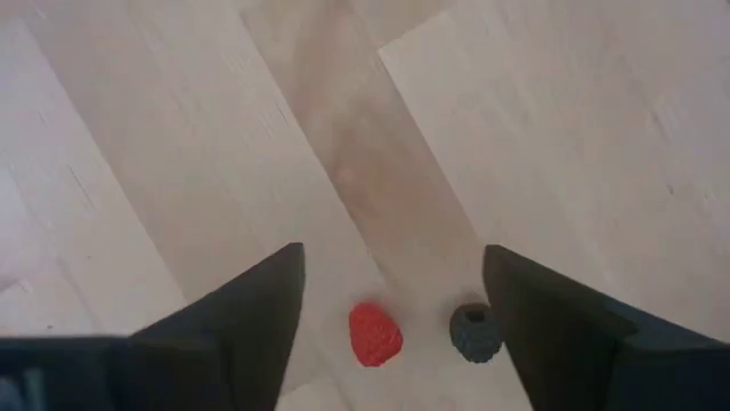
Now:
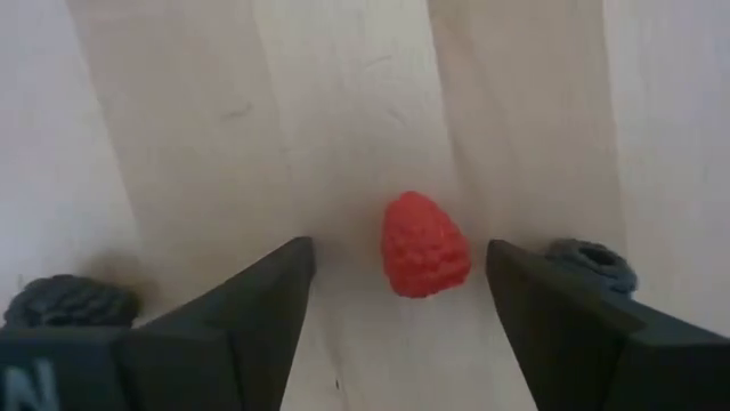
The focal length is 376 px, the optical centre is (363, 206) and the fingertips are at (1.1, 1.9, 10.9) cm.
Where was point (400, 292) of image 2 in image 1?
[365, 364]
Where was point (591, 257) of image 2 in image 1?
[470, 319]
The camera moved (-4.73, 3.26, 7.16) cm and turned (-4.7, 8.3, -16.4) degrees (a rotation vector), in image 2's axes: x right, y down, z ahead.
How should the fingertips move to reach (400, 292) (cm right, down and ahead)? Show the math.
Match in image 1: (365, 364)
Lens distortion: small
Corrected for the turn = (365, 364) rotated by (4.7, -8.3, 16.4) degrees = (272, 318)
Shift in x = 272 - 400 = -128 px
Pixels from centre = 272 - 363 = -91 px
Depth = (focal length * move right - pixels from centre * move ahead) / shift = (376 * (-4.73) - (-91) * 7.16) / (-128) = (-1778.48 - (-651.56)) / (-128) = -1126.92 / (-128) = 8.8 cm
Right of the camera = (x - centre x) * depth / focal length = (400 - 363) * 8.8 / 376 = 0.9 cm
Down from the camera = (y - centre y) * depth / focal length = (292 - 206) * 8.8 / 376 = 2.0 cm
From the fingertips = (right, down, depth) - fingertips = (0.9, 2.0, 8.8) - (1.1, 1.9, 10.9) = (-0.2, 0.1, -2.1) cm
Would closing now pinch that exact spot? yes
